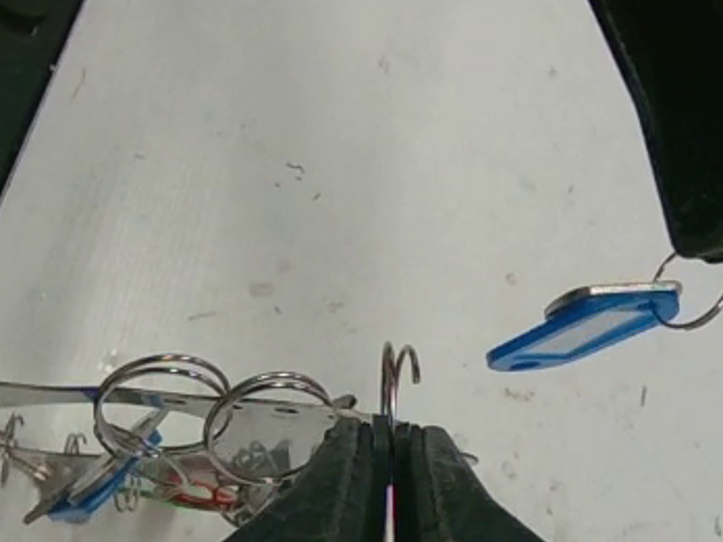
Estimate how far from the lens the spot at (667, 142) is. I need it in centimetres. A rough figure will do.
approximately 15 cm
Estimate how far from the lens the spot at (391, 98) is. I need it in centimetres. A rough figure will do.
approximately 46 cm
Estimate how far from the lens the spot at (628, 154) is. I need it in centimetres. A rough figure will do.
approximately 55 cm
